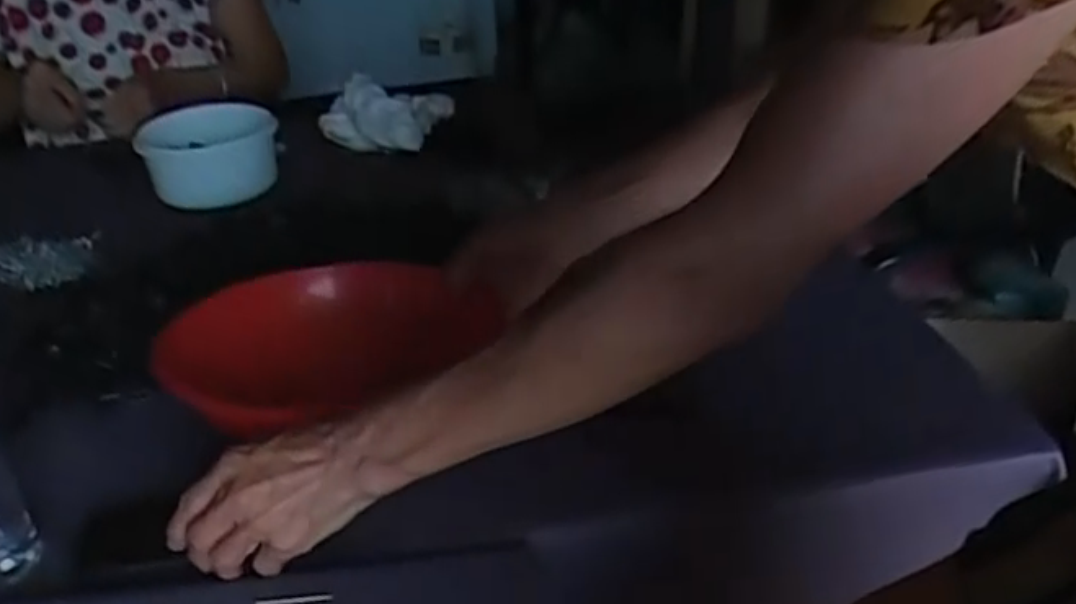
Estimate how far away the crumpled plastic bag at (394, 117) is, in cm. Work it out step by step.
Edges: (341, 90), (451, 116)
True size ≈ 14.6 cm
Size in pixels = √((451 - 341)² + (116 - 90)²) = 113 px
Focal length ≈ 950 px
Distance from the camera = focal length · true size / size in pixels = 950 · 14.6 / 113 = 122.7 cm
